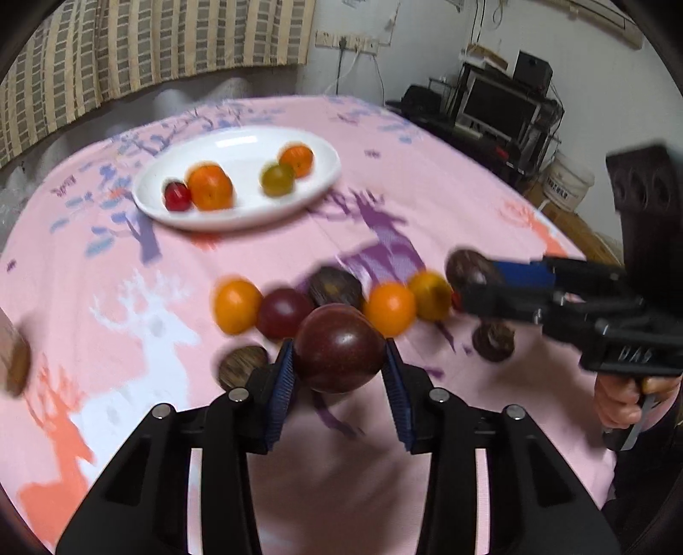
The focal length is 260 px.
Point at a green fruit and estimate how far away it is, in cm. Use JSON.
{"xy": [278, 179], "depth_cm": 24.6}
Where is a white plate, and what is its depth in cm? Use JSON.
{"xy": [239, 143], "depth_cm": 33.8}
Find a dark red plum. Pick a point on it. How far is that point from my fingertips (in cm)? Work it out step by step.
Where the fingertips would meet: at (337, 349), depth ≈ 13.1 cm
Dark red plum: at (339, 348), depth ≈ 9.2 cm
Forward = object depth - fingertip depth = 9.2 - 13.1 = -3.9 cm
Right of the fingertips ≈ 0.1 cm
Down from the fingertips ≈ -1.1 cm
Distance = √(forward² + right² + down²) = √((-3.9)² + 0.1² + (-1.1)²) = 4.1 cm
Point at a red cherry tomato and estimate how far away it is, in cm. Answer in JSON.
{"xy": [177, 197], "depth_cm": 21.5}
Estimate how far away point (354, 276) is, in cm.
19.5
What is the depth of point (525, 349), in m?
0.185
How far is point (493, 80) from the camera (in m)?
0.913
